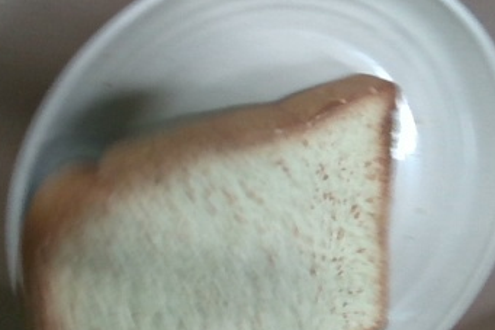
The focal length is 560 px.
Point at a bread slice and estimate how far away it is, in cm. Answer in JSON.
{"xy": [196, 259], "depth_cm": 19.0}
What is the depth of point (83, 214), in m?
0.179
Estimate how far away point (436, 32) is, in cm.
21.0
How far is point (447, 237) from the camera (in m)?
0.256
